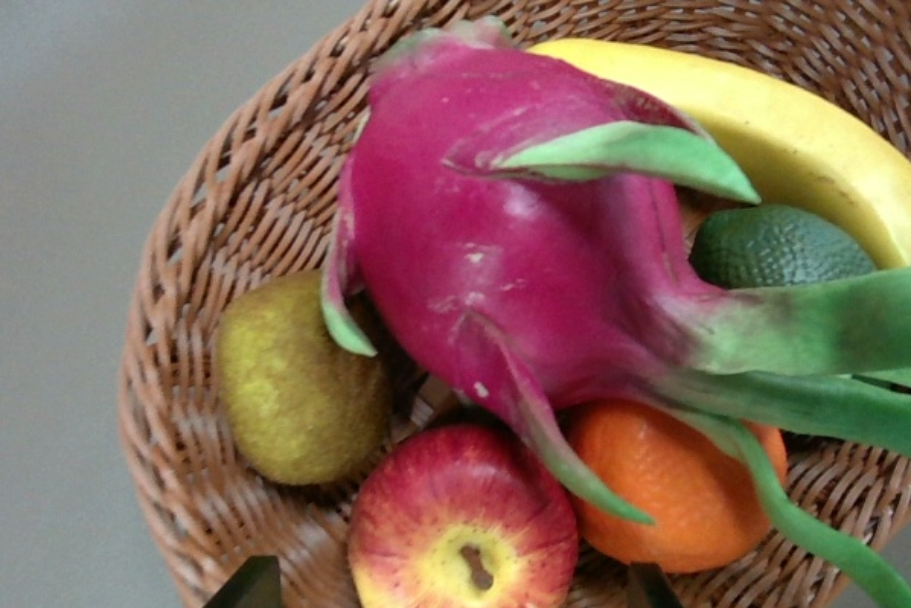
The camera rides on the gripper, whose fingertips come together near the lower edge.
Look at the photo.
Measured left/right from the fingertips, the banana at pixel column 808, row 153 sits 4.9 inches to the right.
The gap from the gripper tips to the apple at pixel column 462, row 524 is around 0.8 inches.
The up/down offset of the banana at pixel column 808, row 153 from the tool axis, in the gripper's own frame, is 5.4 inches up.
The banana at pixel column 808, row 153 lies at roughly 8.3 inches from the camera.
